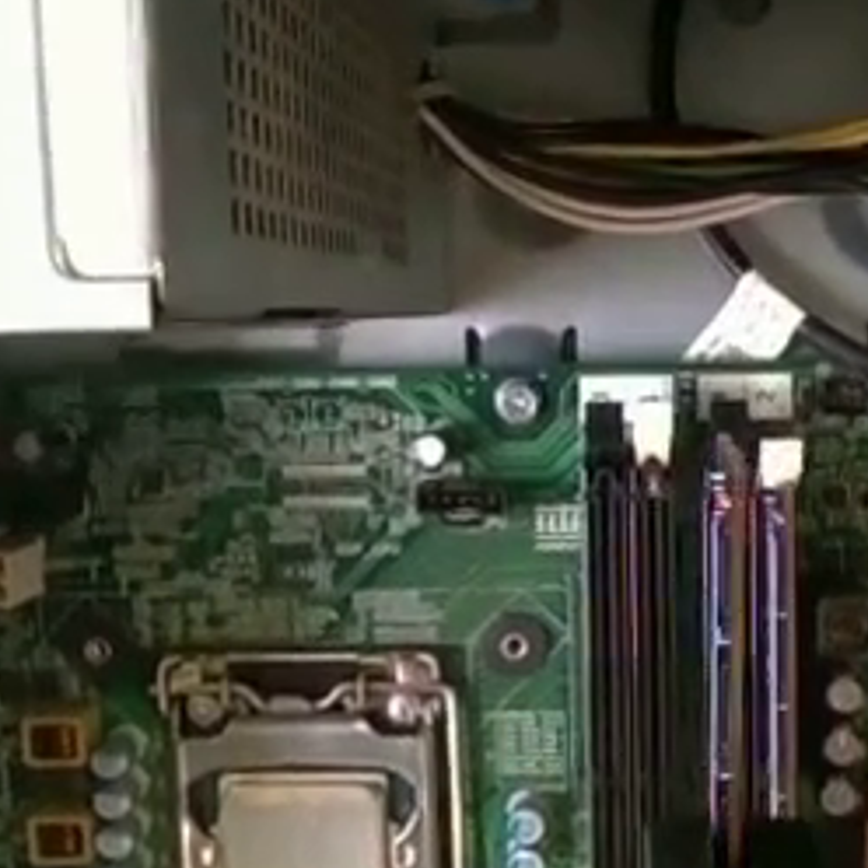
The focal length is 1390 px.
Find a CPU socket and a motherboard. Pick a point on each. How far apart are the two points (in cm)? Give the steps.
CPU socket: pixel (320, 761), depth ≈ 24.5 cm
Motherboard: pixel (54, 726), depth ≈ 24.4 cm
Difference across the image ≈ 4.7 cm
Depth difference = 24.5 - 24.4 = 0.1 cm
Straight-line distance = √(difference across the image² + depth difference²) = √(4.7² + 0.1²) = 4.7 cm
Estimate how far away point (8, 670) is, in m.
0.25
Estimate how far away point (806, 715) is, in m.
0.24
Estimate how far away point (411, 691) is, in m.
0.25
